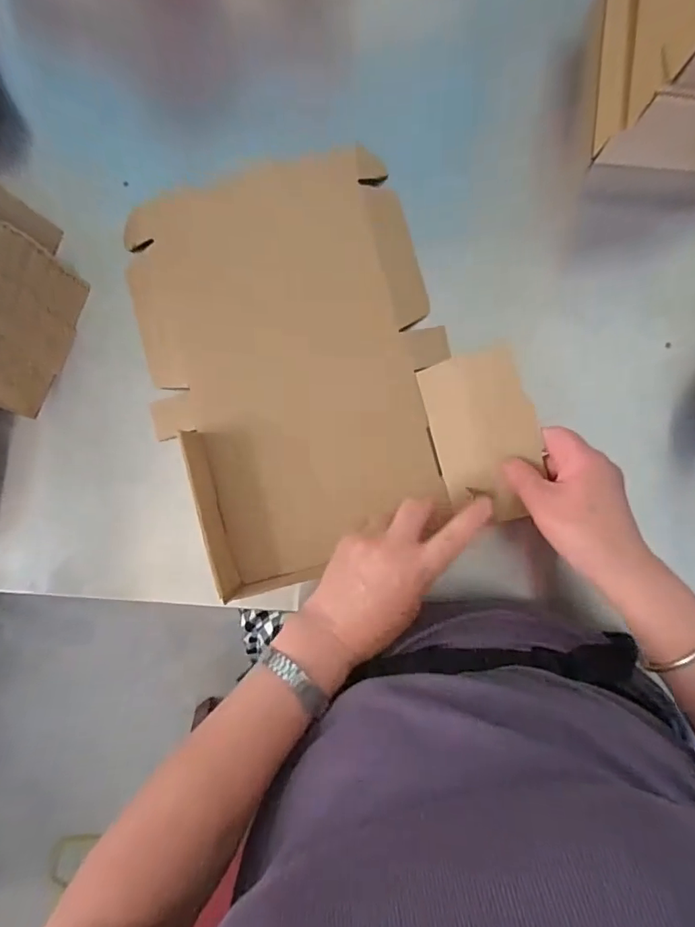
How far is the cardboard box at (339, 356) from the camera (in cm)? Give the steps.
Edge pixels: (193, 189), (310, 580)
Real size: about 39.0 cm
Size in the image = sqrt((310 - 193)^2 + (580 - 189)^2) = 408 px
Focal length: about 490 px
Distance = focal length * real size / size in the image = 490 * 39.0 / 408 = 46.8 cm
